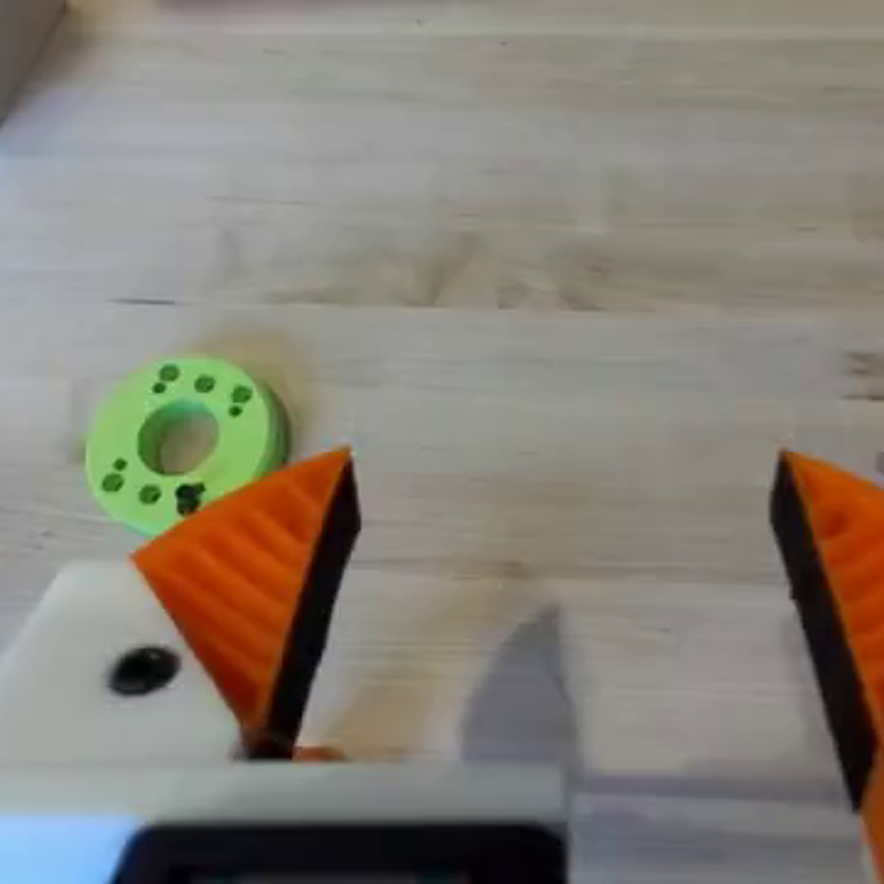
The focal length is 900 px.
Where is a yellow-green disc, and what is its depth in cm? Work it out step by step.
Pixel: (190, 389)
Edge pixels: (88, 485), (263, 387)
Size in the image = √((263 − 88)² + (485 − 387)²) = 201 px
Actual size ≈ 9.0 cm
Depth = focal length × actual size ÷ size in the image = 900 × 9.0 ÷ 201 = 40.3 cm
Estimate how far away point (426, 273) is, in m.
0.47
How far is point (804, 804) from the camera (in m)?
0.37
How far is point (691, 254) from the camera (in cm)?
47.1
